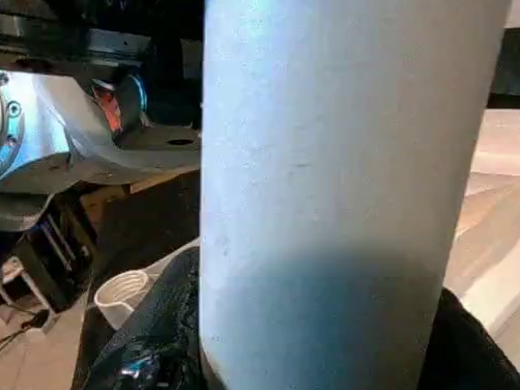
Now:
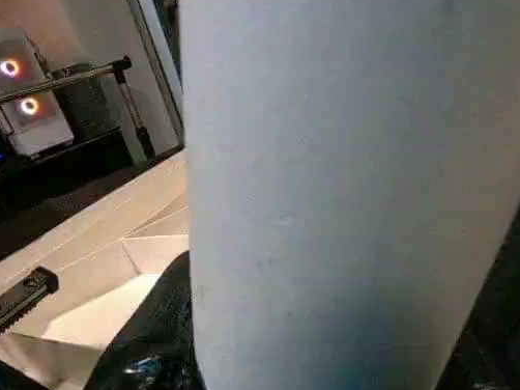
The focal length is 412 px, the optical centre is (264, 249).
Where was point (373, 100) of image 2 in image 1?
out of view
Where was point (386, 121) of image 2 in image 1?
out of view
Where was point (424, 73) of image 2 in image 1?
out of view
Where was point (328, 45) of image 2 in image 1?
out of view
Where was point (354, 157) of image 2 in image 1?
out of view
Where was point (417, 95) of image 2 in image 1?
out of view
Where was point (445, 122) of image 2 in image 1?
out of view
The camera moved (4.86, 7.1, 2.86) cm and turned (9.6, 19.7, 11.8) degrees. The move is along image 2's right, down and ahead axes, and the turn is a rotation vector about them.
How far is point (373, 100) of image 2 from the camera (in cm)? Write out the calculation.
In image 1: out of view, so can't triangulate
Depth by eye: about 4.1 cm
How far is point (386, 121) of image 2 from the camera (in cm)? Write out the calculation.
In image 1: out of view, so can't triangulate
Depth by eye: about 4.2 cm
